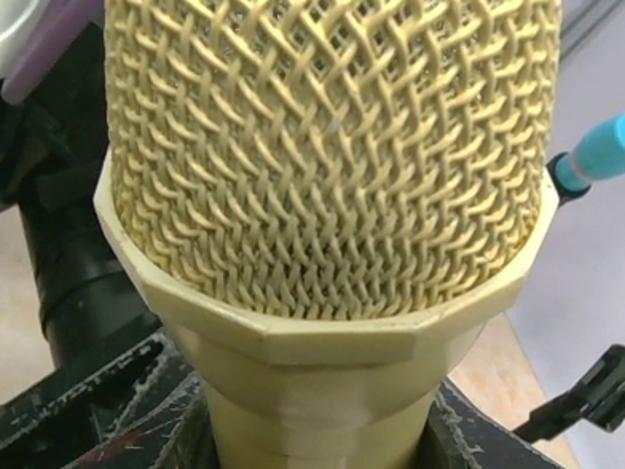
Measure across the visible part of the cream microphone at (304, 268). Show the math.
True span ≈ 4.7 cm
Opposite edges: (123, 264), (525, 274)
Span in the image = √((525 - 123)² + (274 - 264)²) = 402 px
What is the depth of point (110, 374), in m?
0.209
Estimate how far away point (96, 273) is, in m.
0.264
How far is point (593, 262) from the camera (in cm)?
82.0
